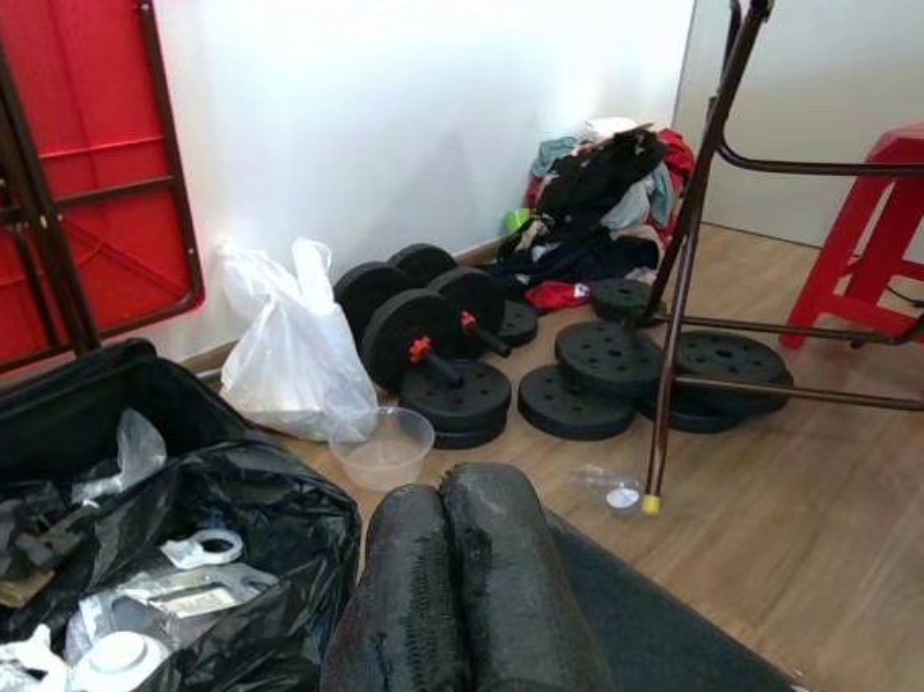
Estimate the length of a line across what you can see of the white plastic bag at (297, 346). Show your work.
Physical size: about 34.2 cm
Endpoints: (295, 241), (300, 437)
Size in pixels = sqrt((300 - 295)^2 + (437 - 241)^2) = 196 px
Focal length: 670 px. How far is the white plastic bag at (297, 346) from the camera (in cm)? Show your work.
Depth = focal length * physical size / size in pixels = 670 * 34.2 / 196 = 116.9 cm
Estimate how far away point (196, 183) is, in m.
1.161
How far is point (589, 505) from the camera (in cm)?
101.7
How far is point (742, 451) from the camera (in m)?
1.113
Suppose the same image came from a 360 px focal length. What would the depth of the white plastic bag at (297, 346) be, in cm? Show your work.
Depth = focal length * physical size / size in pixels = 360 * 34.2 / 196 = 62.8 cm
